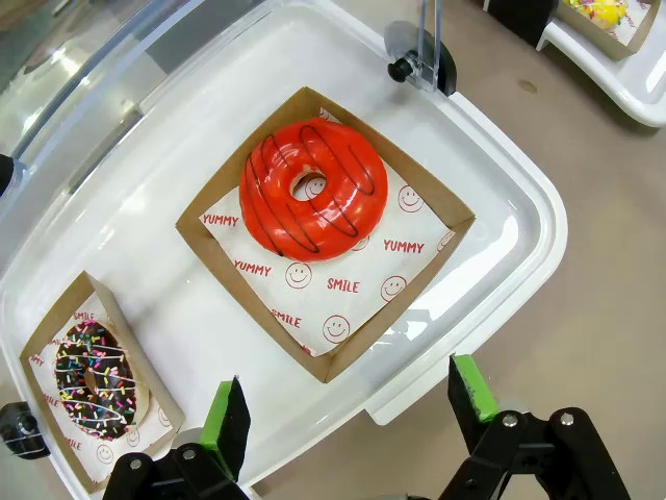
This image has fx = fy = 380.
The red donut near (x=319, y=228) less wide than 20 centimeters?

Yes

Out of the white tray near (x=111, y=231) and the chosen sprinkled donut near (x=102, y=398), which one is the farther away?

The white tray

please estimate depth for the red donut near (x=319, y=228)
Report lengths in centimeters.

Around 21.6 centimeters

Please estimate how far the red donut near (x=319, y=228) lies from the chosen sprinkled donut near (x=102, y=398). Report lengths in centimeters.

Around 20.8 centimeters

